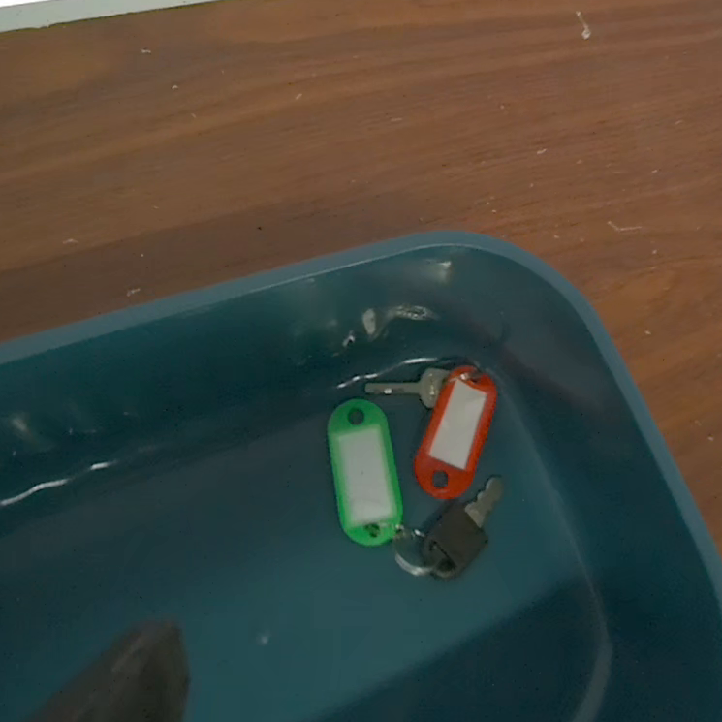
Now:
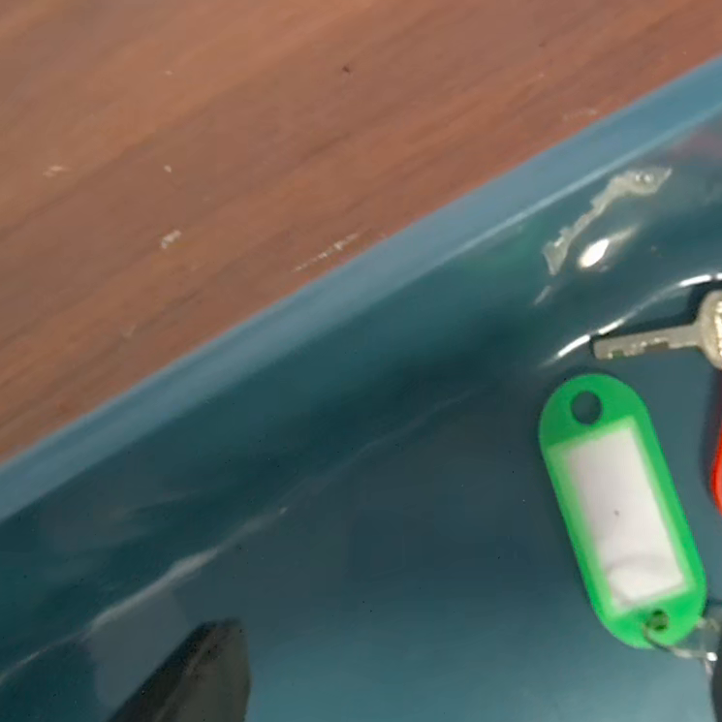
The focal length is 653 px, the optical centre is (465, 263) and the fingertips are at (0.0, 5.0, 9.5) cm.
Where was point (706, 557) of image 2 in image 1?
[405, 502]
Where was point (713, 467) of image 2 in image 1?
[416, 456]
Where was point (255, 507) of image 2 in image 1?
[149, 438]
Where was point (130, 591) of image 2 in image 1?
[62, 477]
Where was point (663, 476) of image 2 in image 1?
[390, 457]
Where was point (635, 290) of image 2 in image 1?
[387, 358]
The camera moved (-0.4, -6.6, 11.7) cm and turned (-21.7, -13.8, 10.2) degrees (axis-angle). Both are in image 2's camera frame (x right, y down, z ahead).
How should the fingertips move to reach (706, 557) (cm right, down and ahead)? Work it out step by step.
Same point in image 1: (405, 502)
Lens distortion: small
Without the rotation = (405, 502) rotated by (21.7, 13.8, -10.2) degrees = (583, 239)
Shift in y = 239 - 557 = -318 px
Pixels from centre = 239 - 263 = -24 px
Depth = (focal length × move down - pixels from centre × move ahead) / shift = (653 × (-6.6) - (-24) × 11.7) / (-318) = (-4309.8 - (-280.8)) / (-318) = -4029 / (-318) = 12.7 cm
Right of the camera ≈ 4.7 cm
Down from the camera ≈ 5.3 cm
Offset = (right, down, depth) - fingertips = (4.7, 5.3, 12.7) - (0.0, 5.0, 9.5) = (4.7, 0.3, 3.2) cm
If I closed now, would that point be between the fingertips? no
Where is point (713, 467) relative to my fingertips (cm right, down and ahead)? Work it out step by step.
Same point in image 1: (416, 456)
Lens distortion: small
Without the rotation = (416, 456) rotated by (21.7, 13.8, -10.2) degrees = (587, 196)
Shift in y = 196 - 467 = -271 px
Pixels from centre = 196 - 263 = -67 px
Depth = (focal length × move down - pixels from centre × move ahead) / shift = (653 × (-6.6) - (-67) × 11.7) / (-271) = (-4309.8 - (-783.9)) / (-271) = -3525.9 / (-271) = 13.0 cm
Right of the camera ≈ 4.9 cm
Down from the camera ≈ 3.8 cm
Offset = (right, down, depth) - fingertips = (4.9, 3.8, 13.0) - (0.0, 5.0, 9.5) = (4.9, -1.2, 3.5) cm
If I closed now, would that point be between the fingertips? no
